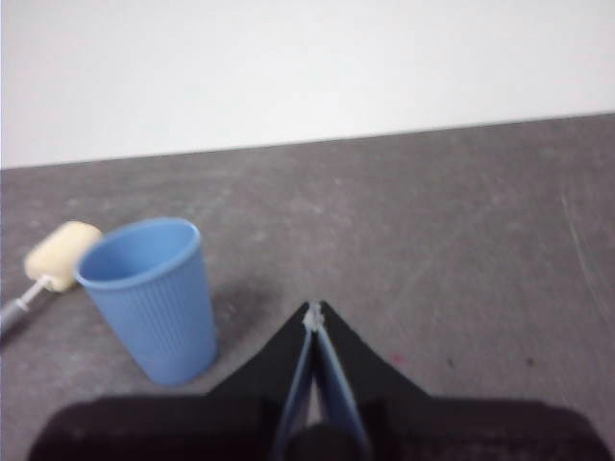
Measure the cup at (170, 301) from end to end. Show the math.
Real size ≈ 12.1 cm
Opposite edges: (119, 228), (212, 360)
Apparent size = √((212 − 119)² + (360 − 228)²) = 161 px
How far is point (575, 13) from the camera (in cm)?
60.7
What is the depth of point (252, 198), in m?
0.587
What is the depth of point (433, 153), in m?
0.629
